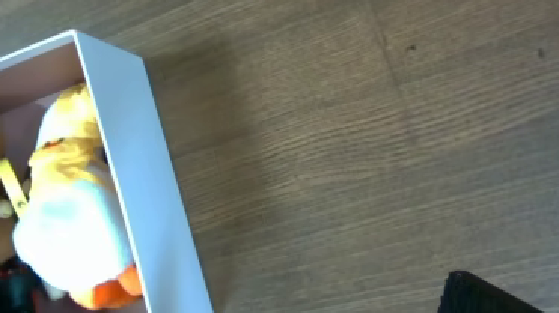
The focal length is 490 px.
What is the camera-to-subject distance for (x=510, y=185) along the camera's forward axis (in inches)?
12.05

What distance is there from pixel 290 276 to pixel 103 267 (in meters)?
0.117

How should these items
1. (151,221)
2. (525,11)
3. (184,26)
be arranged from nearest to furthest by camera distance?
(151,221) → (525,11) → (184,26)

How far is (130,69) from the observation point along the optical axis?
0.304m

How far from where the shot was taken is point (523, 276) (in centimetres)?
30.6

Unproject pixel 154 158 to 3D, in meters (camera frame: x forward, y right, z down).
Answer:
(0.303, -0.079, 0.001)

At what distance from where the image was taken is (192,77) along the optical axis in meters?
0.329

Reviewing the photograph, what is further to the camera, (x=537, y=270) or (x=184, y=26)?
(x=184, y=26)

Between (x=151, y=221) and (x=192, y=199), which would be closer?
(x=151, y=221)

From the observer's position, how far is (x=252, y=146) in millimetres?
325

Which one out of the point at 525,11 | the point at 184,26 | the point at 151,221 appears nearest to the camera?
the point at 151,221

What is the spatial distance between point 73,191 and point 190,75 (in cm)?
11.3

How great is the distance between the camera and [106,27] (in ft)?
1.106

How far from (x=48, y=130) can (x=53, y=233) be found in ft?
0.223

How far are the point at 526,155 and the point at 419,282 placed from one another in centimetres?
9.6

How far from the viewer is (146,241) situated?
0.864 feet

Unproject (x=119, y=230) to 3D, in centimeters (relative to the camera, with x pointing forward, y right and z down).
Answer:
(27.3, -9.1, 4.2)

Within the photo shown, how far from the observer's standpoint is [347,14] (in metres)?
0.316

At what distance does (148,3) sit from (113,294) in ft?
0.646

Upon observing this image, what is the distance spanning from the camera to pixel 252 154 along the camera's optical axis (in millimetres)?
325

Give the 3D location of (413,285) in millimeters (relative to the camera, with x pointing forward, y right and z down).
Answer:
(314, 78, 76)
